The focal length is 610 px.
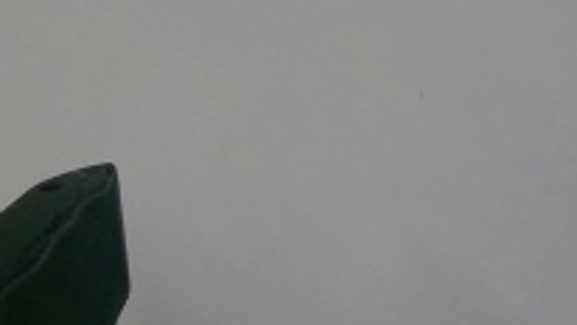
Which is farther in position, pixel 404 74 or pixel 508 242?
pixel 404 74

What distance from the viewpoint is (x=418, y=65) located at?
24.7 centimetres

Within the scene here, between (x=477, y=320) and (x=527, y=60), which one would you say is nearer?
(x=477, y=320)

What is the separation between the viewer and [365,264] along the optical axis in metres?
0.17

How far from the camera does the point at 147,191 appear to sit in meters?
0.18

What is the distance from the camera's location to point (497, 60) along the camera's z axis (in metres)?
0.26

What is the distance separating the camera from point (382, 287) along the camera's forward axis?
168mm

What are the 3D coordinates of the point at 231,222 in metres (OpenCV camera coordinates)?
(-0.016, 0.017, 0.175)

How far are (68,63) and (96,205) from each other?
14.0cm

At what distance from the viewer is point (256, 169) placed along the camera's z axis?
0.19 m

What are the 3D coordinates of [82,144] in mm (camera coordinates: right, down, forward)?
(-61, -5, 186)

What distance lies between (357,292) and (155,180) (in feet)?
0.22

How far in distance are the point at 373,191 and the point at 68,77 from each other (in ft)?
0.35

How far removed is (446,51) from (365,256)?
12.2 cm

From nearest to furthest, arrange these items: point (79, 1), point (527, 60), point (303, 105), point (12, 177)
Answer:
point (12, 177), point (303, 105), point (79, 1), point (527, 60)

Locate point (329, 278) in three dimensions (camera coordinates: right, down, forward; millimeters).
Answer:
(11, 32, 167)

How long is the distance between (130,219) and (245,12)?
11.5 cm

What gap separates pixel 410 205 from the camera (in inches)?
7.52

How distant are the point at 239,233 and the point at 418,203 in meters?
0.06

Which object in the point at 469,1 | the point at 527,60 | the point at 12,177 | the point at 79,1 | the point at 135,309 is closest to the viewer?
the point at 135,309

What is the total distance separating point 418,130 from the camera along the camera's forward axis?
0.715ft

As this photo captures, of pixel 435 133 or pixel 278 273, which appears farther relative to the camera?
pixel 435 133

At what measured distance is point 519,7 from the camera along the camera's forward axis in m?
0.30
